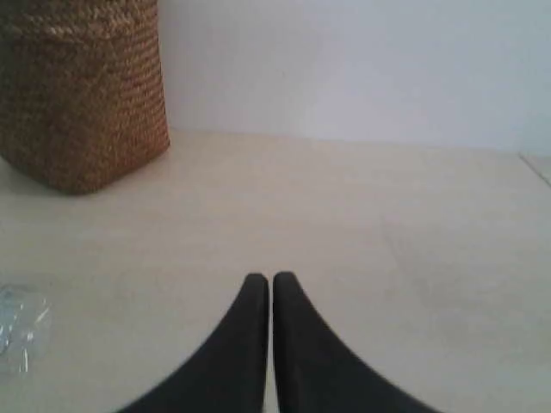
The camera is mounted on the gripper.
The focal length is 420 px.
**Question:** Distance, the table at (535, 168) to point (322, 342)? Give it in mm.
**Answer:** 683 millimetres

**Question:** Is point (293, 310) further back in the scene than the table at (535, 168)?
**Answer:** No

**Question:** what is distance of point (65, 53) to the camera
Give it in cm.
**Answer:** 41.6 centimetres

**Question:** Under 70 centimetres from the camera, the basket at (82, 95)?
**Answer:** Yes

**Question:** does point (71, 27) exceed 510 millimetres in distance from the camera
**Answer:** No

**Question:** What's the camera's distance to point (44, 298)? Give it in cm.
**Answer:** 36.9 centimetres

